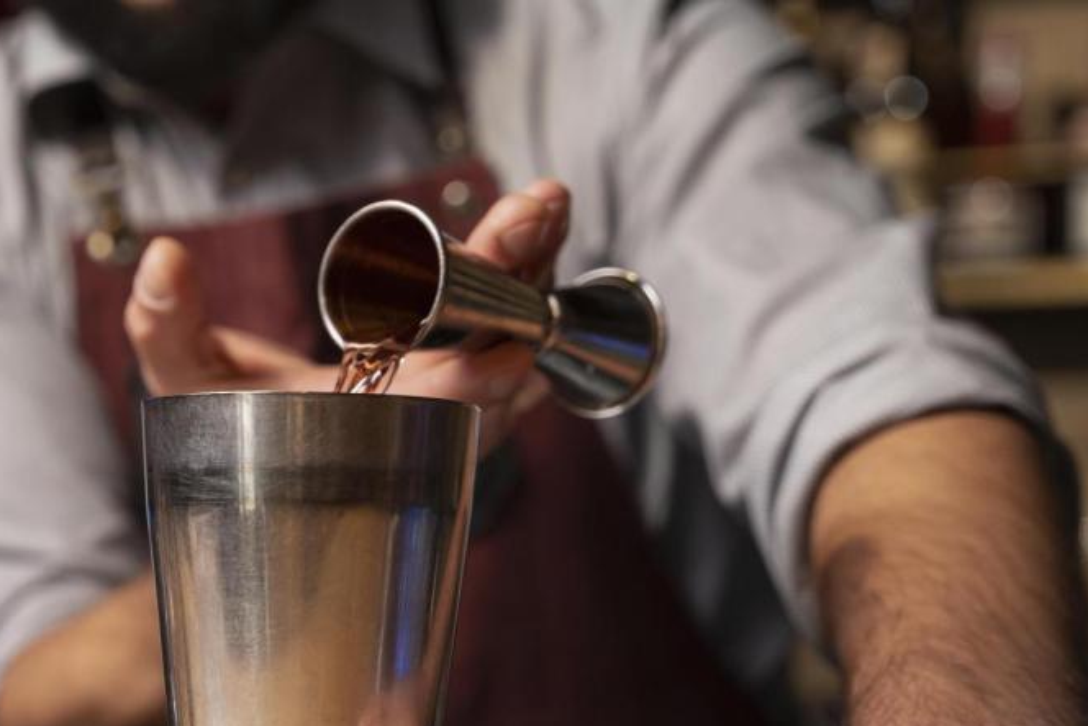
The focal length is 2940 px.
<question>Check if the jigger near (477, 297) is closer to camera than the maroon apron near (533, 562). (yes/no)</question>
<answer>yes</answer>
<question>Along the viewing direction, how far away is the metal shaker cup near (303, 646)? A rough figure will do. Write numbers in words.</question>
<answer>eighty centimetres</answer>
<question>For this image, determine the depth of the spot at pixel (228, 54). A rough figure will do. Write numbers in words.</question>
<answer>one hundred thirty-seven centimetres</answer>
